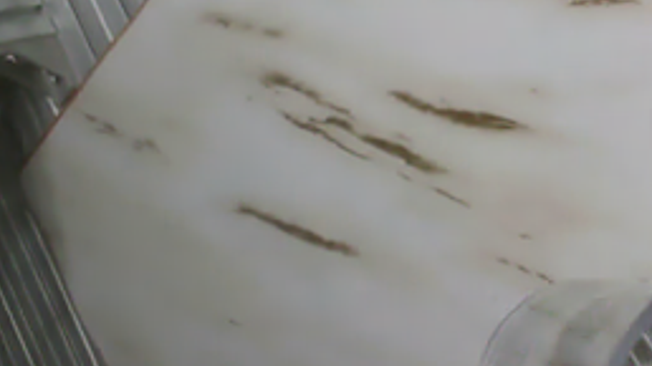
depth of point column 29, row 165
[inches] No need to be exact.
Along the camera's viewing axis, point column 29, row 165 is 29 inches out.
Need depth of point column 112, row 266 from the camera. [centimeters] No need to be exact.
Looking through the camera, point column 112, row 266 is about 70 centimeters away.
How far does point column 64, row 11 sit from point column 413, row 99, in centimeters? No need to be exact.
Point column 413, row 99 and point column 64, row 11 are 28 centimeters apart.
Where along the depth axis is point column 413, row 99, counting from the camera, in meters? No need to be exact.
Along the camera's viewing axis, point column 413, row 99 is 0.47 meters out.
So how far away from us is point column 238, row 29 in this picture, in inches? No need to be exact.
From the lens, point column 238, row 29 is about 22 inches away.
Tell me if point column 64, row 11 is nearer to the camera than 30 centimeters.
Nope.
